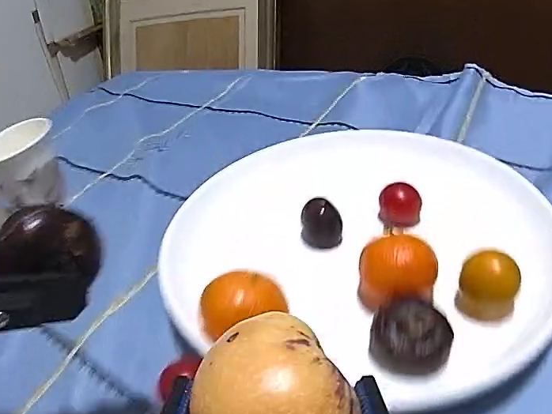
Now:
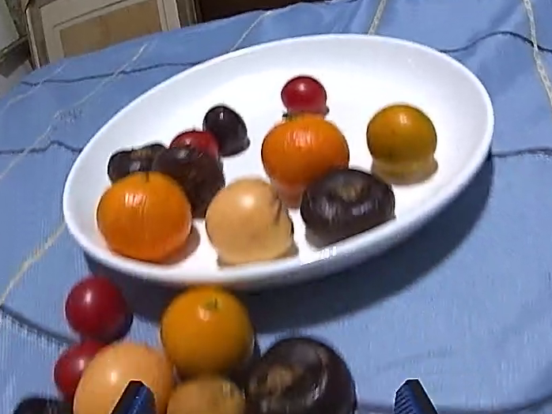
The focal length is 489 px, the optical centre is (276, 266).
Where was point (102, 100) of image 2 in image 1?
[188, 137]
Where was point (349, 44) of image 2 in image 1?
[446, 153]
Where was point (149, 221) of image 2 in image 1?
hidden
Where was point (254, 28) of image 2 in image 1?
[348, 92]
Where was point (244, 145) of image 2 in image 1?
[338, 242]
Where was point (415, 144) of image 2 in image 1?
[499, 291]
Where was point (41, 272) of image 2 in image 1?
[122, 325]
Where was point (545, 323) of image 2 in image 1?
out of view
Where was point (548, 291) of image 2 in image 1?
out of view
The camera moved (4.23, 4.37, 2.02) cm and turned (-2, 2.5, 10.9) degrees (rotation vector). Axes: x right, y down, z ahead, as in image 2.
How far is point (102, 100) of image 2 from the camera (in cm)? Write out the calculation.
In image 1: (188, 137)
Lens distortion: too large to triangulate
Depth by eye ≈ 47.4 cm
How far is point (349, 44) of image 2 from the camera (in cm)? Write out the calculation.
In image 1: (446, 153)
Lens distortion: too large to triangulate
Depth by eye ≈ 33.9 cm
